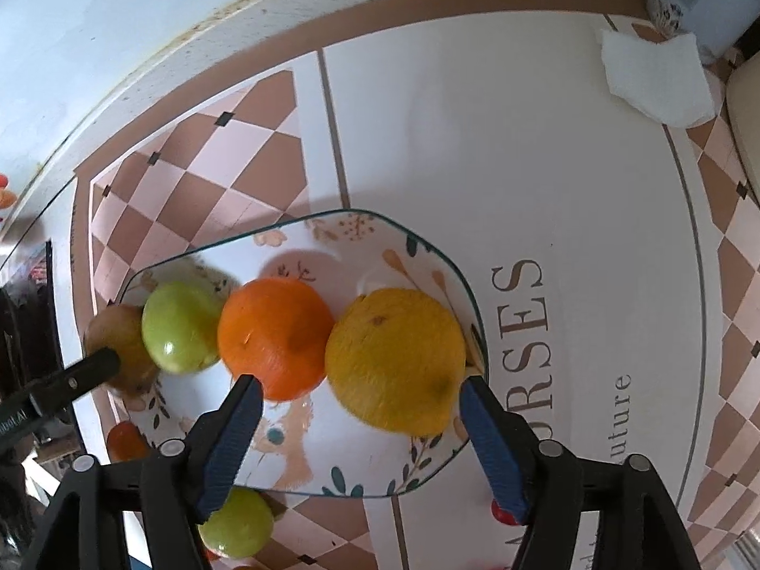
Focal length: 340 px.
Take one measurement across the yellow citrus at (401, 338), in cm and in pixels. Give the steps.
True size ~ 5.8 cm
Edges: (376, 428), (416, 289)
Apparent size = sqrt((416 - 376)**2 + (428 - 289)**2) = 145 px
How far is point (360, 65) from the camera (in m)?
0.187
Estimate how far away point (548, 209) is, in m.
0.161
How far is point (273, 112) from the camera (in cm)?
20.5
